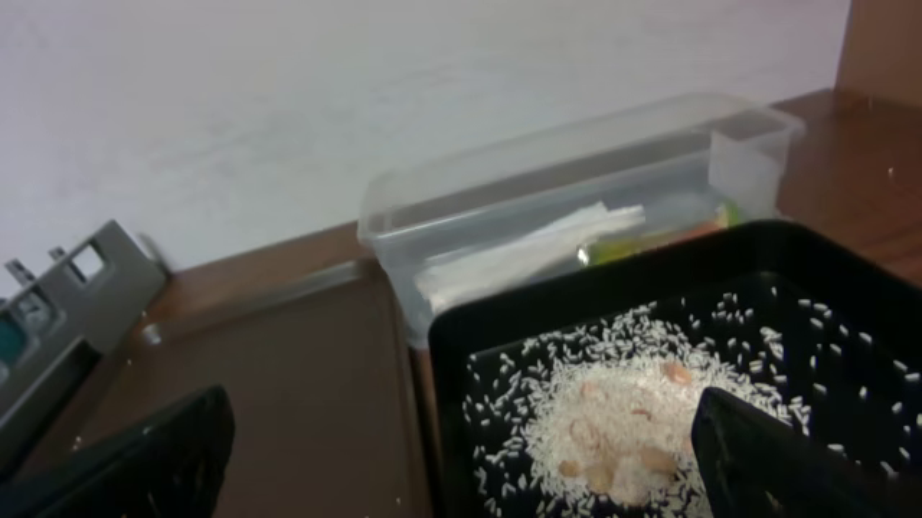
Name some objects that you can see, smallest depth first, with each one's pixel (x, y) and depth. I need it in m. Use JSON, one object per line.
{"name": "black tray", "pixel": [843, 321], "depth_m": 0.290}
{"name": "clear plastic container", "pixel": [447, 232], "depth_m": 0.333}

